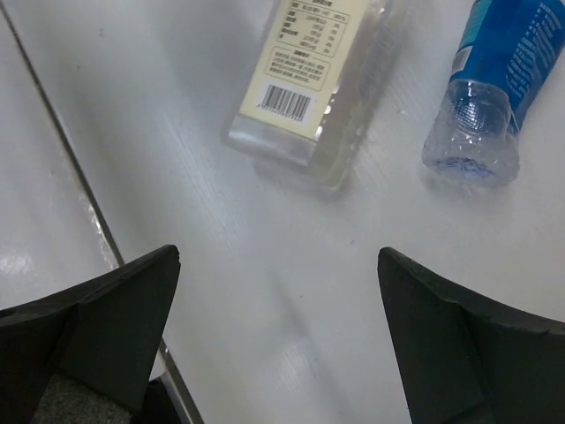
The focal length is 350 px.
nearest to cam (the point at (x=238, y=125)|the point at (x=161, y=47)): The point at (x=238, y=125)
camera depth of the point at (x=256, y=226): 29.6 cm
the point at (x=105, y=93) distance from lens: 32.7 cm
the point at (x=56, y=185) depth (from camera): 33.6 cm
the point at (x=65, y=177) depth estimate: 33.3 cm
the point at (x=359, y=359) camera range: 27.9 cm
